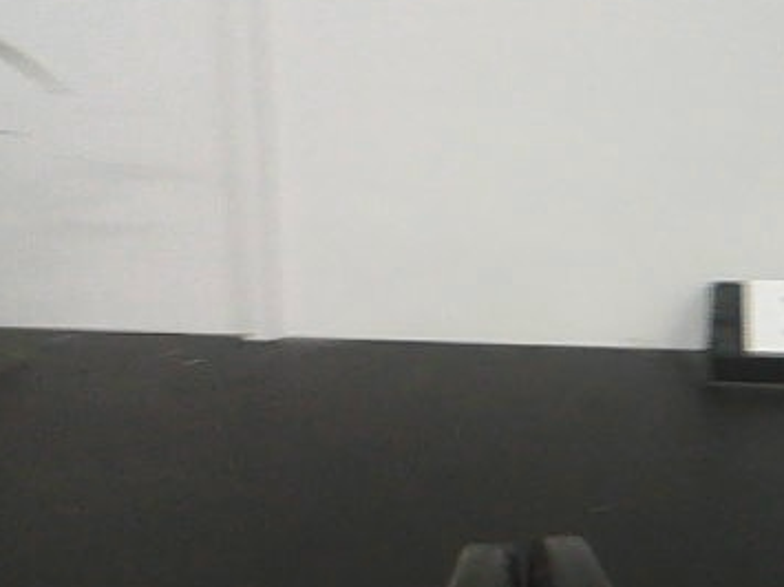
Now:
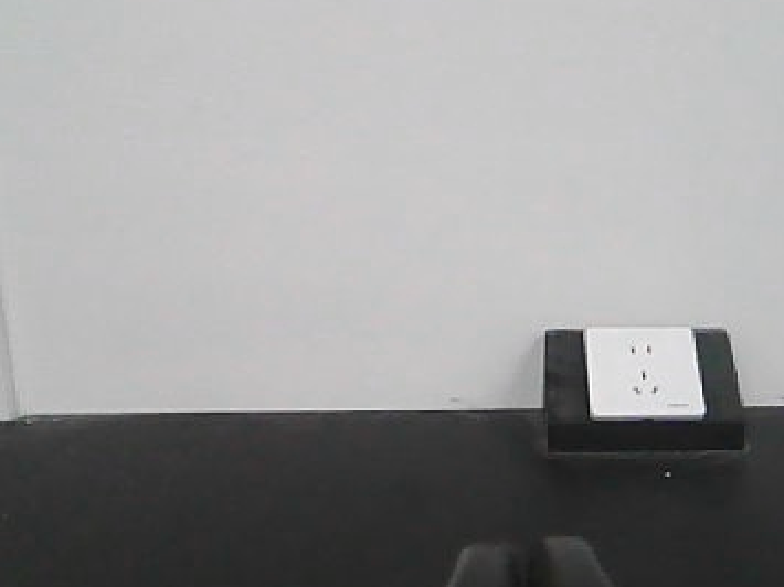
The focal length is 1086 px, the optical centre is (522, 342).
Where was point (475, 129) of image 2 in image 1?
[660, 108]
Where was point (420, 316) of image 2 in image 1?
[605, 266]
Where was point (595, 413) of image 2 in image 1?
[751, 350]
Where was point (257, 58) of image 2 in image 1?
[484, 49]
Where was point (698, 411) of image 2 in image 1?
out of view
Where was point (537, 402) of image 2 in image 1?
[703, 343]
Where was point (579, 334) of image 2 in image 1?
[741, 285]
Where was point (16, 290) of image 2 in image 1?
[284, 234]
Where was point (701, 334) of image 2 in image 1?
out of view
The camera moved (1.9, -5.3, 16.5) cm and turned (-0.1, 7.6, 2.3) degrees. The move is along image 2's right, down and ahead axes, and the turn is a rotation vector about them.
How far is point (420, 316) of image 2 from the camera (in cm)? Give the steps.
Match in image 1: (605, 266)
Lens distortion: small
Without the rotation = (605, 266) rotated by (0.1, -7.6, -2.3) degrees = (458, 264)
Shift in y = 264 − 316 = -52 px
Pixels from centre = 264 − 342 = -78 px
Depth = (focal length × move down − pixels from centre × move ahead) ÷ shift = (1086 × (-5.3) − (-78) × 16.5) ÷ (-52) = (-5755.8 − (-1287)) ÷ (-52) = -4468.8 ÷ (-52) = 85.9 cm
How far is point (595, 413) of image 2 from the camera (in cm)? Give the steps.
Match in image 1: (751, 350)
Lens distortion: small
Without the rotation = (751, 350) rotated by (0.1, -7.6, -2.3) degrees = (604, 342)
Shift in y = 342 − 413 = -71 px
Pixels from centre = 342 − 342 = 0 px
Depth = (focal length × move down − pixels from centre × move ahead) ÷ shift = (1086 × (-5.3) − 0 × 16.5) ÷ (-71) = (-5755.8 − 0) ÷ (-71) = -5755.8 ÷ (-71) = 81.1 cm
